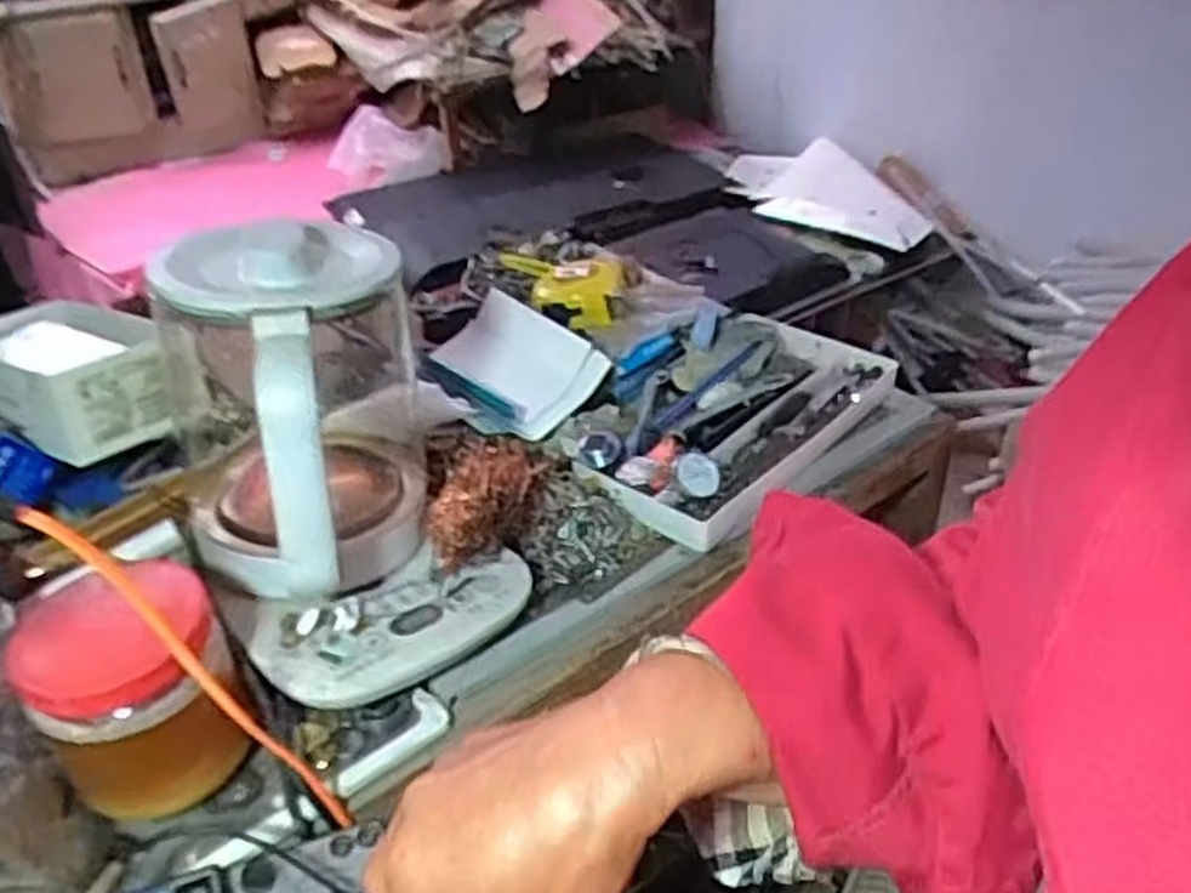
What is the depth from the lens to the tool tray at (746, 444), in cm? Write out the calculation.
Edge pixels: (636, 519), (832, 339)
Physical size across the line of sight ≈ 20.7 cm
Apparent size = √((832 - 636)² + (519 - 339)²) = 266 px
Focal length ≈ 970 px
Depth = focal length × physical size / apparent size = 970 × 20.7 / 266 = 75.5 cm
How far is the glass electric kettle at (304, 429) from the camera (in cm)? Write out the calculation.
Edge pixels: (266, 219), (321, 599)
Physical size across the line of sight ≈ 22.6 cm
Apparent size = √((321 - 266)² + (599 - 219)²) = 384 px
Depth = focal length × physical size / apparent size = 970 × 22.6 / 384 = 57.1 cm
